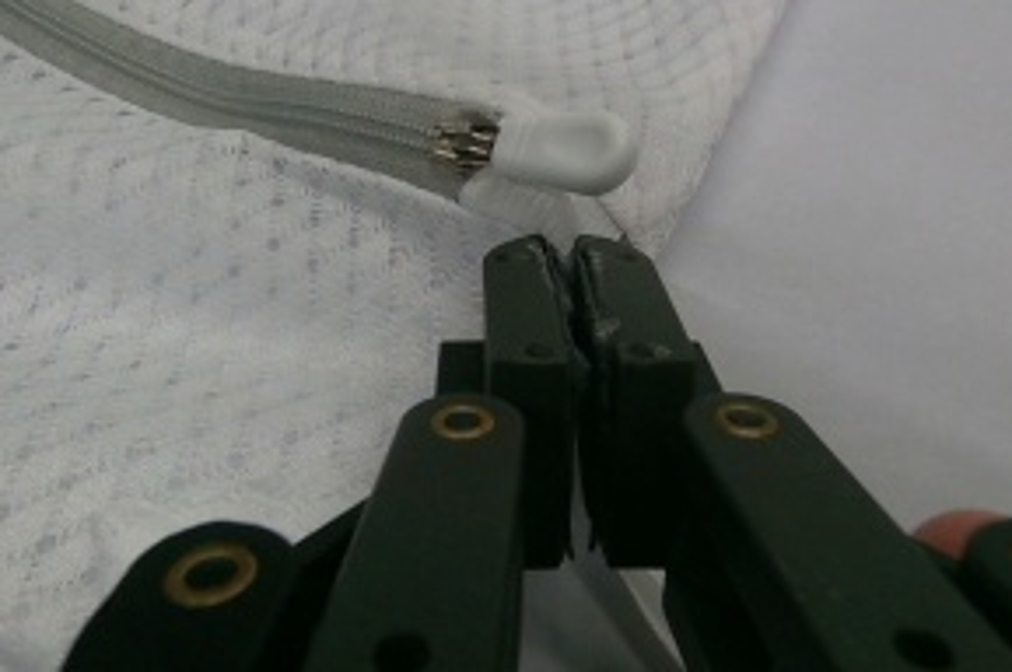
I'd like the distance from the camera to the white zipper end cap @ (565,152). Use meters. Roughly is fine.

~0.10 m

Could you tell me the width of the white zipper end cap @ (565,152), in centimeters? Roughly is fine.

~1 cm

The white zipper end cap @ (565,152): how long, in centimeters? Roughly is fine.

~2 cm

